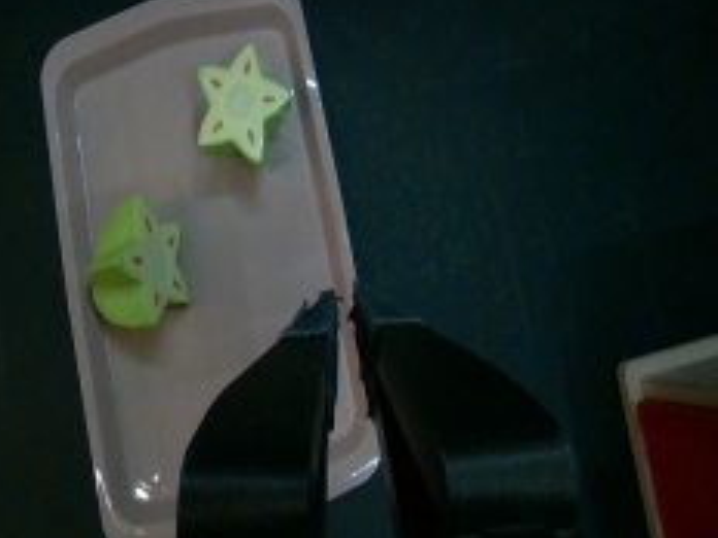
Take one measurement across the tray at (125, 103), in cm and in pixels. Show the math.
True size ~ 14.8 cm
Edge pixels: (66, 289), (347, 247)
Size in the image = sqrt((347 - 66)**2 + (289 - 247)**2) = 284 px
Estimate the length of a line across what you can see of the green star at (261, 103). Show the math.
True size ~ 3.9 cm
Edge pixels: (211, 103), (289, 103)
Size in the image = 289 - 211 = 78 px
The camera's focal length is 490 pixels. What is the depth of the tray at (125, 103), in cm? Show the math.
Depth = focal length * true size / size in the image = 490 * 14.8 / 284 = 25.5 cm
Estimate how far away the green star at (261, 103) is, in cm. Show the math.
Depth = focal length * true size / size in the image = 490 * 3.9 / 78 = 24.5 cm
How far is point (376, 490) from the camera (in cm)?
24.8
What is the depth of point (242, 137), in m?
0.24
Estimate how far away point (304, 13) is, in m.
0.28
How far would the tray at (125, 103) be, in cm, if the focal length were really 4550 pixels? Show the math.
Depth = focal length * true size / size in the image = 4550 * 14.8 / 284 = 237.1 cm
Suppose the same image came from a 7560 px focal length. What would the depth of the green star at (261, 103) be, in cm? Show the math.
Depth = focal length * true size / size in the image = 7560 * 3.9 / 78 = 378.0 cm
